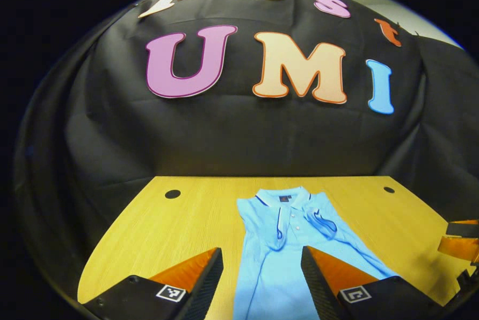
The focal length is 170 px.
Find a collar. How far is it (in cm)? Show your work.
Position in the image: (266, 196)
Edges: (256, 197), (311, 197)
Size in pixels = 311 - 256 = 55 px
True size ≈ 16.9 cm
Depth = focal length · true size / size in pixels = 170 · 16.9 / 55 = 52.2 cm
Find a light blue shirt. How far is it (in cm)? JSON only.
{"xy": [290, 218], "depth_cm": 41.1}
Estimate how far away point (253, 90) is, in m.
0.450
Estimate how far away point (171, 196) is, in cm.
47.8
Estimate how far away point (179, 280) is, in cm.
8.0
